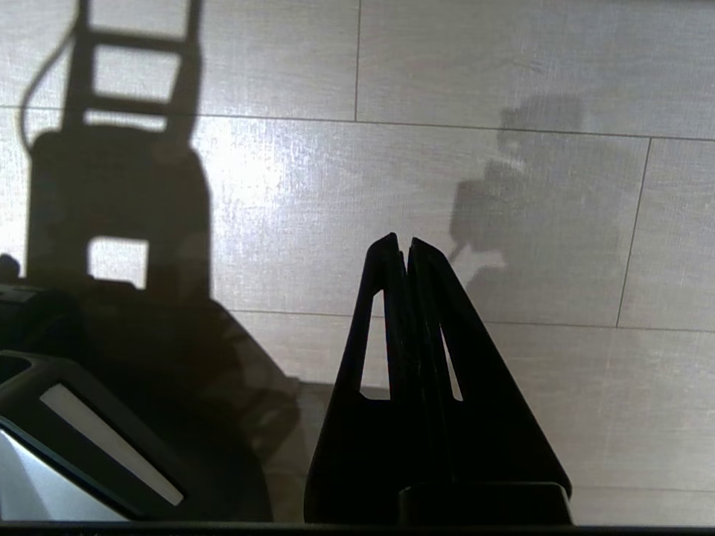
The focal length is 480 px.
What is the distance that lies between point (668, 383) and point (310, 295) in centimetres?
38.4

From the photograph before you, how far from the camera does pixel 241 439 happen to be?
53.6cm

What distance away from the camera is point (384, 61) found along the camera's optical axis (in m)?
0.440

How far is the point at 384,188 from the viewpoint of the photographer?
46.6 cm

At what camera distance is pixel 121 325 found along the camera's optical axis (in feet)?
1.688

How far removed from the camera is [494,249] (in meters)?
0.471

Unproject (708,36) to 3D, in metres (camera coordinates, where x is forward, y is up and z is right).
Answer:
(0.419, 0.207, 0.314)

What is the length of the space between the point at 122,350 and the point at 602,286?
0.505m

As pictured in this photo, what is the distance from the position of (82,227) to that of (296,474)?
13.82 inches

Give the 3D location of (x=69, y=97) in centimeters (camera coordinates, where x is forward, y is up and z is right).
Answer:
(46.3, 16.3, -27.6)

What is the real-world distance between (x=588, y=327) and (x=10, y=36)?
625mm

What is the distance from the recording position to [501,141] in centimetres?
44.9

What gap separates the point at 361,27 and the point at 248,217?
0.207 meters

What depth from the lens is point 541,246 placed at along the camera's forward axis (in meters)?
0.468

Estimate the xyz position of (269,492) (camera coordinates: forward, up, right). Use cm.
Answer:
(55.0, -25.8, -10.1)

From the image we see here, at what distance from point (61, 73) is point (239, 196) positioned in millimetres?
202

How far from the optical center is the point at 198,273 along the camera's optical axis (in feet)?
1.629

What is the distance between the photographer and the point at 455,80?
43.9 cm
